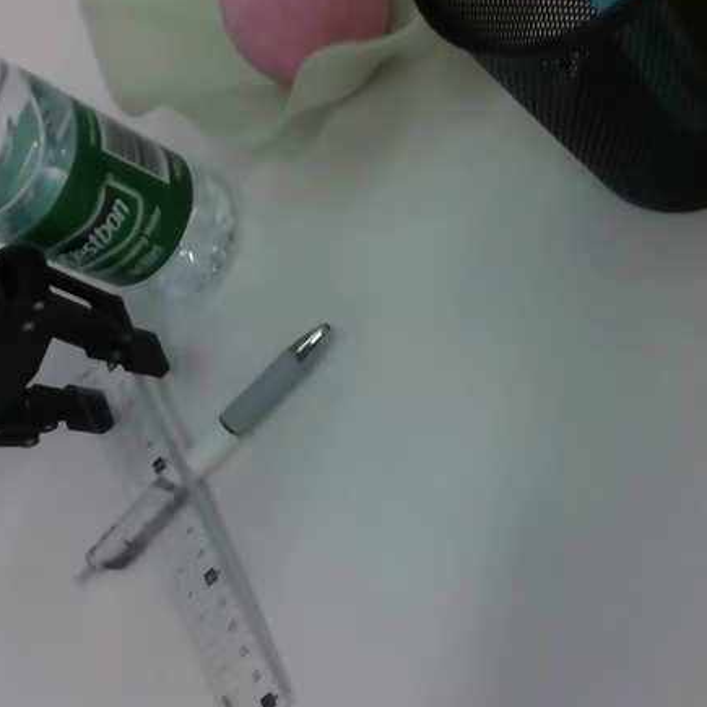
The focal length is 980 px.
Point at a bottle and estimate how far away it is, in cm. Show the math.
Location: (43, 173)
Edge pixels: (41, 249), (100, 115)
Size in pixels = √((100 - 41)² + (249 - 115)²) = 146 px
Physical size ≈ 5.3 cm
Distance from the camera = focal length · physical size / size in pixels = 980 · 5.3 / 146 = 35.6 cm
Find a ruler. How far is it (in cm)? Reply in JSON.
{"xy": [212, 595], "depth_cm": 36.7}
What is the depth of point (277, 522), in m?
0.359
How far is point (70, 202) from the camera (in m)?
0.346
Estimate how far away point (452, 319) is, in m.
0.342
